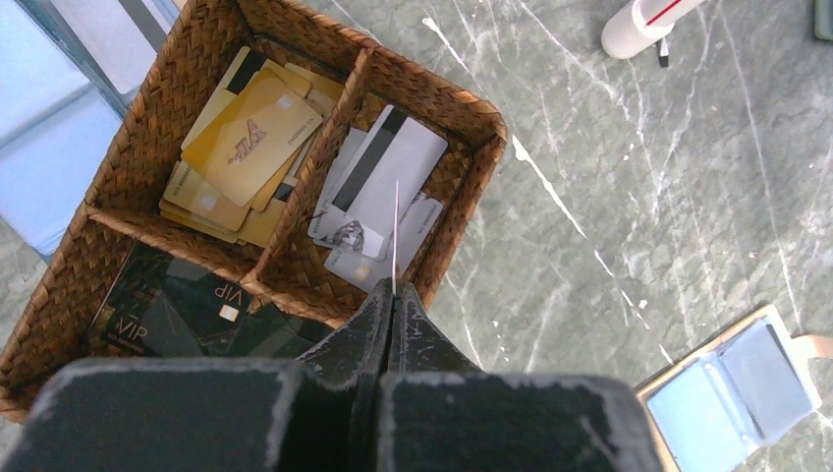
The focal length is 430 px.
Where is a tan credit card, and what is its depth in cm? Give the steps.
Pixel: (267, 122)
Endpoints: (209, 183), (293, 94)
Apparent span = sqrt((293 - 209)^2 + (183 - 94)^2) = 122 px
Physical span ≈ 8.5 cm
Depth = focal length * physical span / apparent span = 430 * 8.5 / 122 = 30.0 cm
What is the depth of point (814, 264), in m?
0.374
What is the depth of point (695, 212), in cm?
35.7
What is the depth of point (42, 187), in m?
0.274
